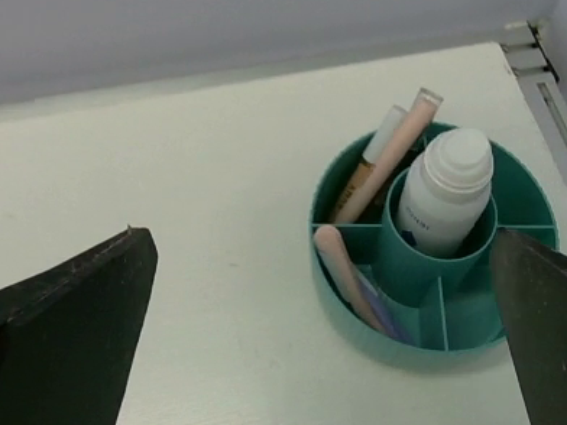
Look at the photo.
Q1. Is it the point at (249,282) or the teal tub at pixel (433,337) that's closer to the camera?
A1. The teal tub at pixel (433,337).

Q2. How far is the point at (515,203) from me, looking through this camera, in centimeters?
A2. Around 36 centimeters.

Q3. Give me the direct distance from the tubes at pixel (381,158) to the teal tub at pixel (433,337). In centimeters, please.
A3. Around 11 centimeters.

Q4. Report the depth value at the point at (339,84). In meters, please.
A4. Around 0.49 meters.

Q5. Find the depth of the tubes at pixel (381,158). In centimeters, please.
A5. Around 35 centimeters.

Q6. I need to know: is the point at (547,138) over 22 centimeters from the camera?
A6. Yes.

